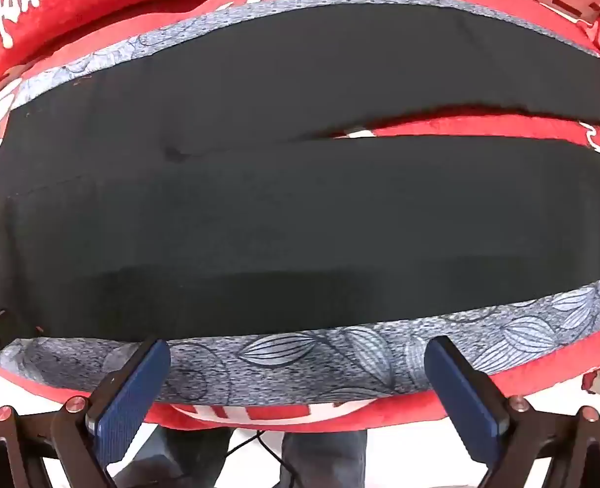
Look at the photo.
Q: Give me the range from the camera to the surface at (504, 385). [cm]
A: 16.6
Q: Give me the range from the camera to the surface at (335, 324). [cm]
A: 15.8
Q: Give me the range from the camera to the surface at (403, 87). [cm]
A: 17.2
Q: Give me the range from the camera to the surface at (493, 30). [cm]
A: 17.9
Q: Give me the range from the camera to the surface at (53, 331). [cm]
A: 17.8
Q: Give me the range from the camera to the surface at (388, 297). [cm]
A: 15.7
